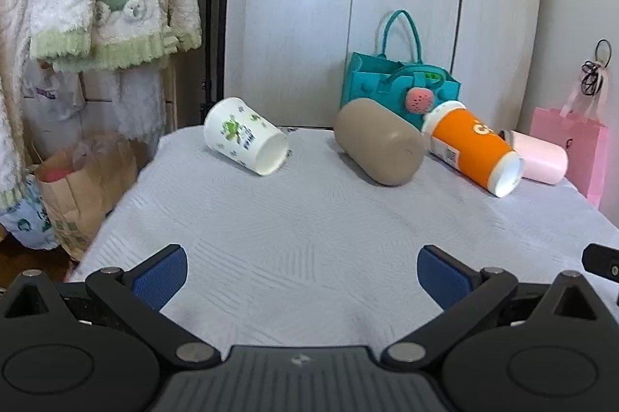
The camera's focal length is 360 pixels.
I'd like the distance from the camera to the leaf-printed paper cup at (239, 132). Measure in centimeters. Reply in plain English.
In this image, the depth of the leaf-printed paper cup at (239, 132) is roughly 37.2 cm.
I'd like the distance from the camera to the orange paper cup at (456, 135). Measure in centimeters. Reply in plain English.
In this image, the depth of the orange paper cup at (456, 135) is roughly 42.2 cm.
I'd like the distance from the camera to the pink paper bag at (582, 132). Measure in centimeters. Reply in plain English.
In this image, the depth of the pink paper bag at (582, 132) is roughly 74.5 cm.
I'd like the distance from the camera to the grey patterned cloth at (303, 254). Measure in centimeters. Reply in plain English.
In this image, the depth of the grey patterned cloth at (303, 254) is roughly 27.6 cm.
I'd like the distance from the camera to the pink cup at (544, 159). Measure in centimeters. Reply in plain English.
In this image, the depth of the pink cup at (544, 159) is roughly 41.7 cm.
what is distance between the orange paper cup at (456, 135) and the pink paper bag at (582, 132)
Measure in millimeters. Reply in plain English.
The Euclidean distance from the orange paper cup at (456, 135) to the pink paper bag at (582, 132) measures 655 mm.
